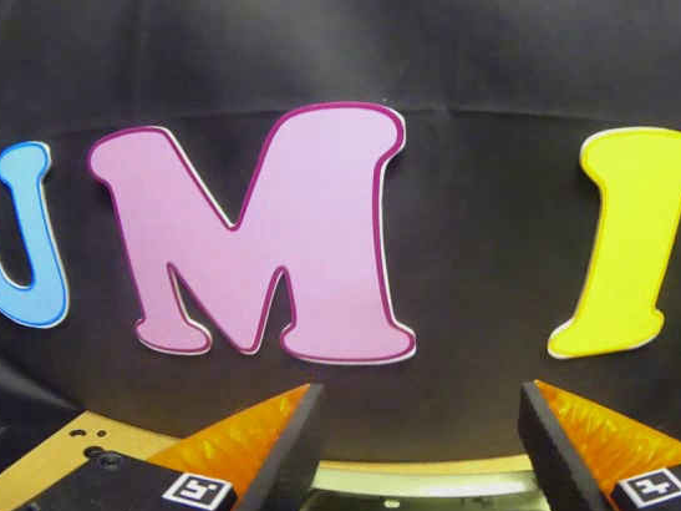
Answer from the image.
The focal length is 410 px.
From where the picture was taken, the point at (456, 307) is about 371 mm away.
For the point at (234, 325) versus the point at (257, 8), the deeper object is the point at (234, 325).
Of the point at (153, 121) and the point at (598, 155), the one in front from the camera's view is the point at (598, 155).
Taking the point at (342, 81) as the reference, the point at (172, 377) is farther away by 176 mm.
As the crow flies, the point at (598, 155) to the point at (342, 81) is 241 mm.
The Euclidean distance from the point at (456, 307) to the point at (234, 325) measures 237 mm.
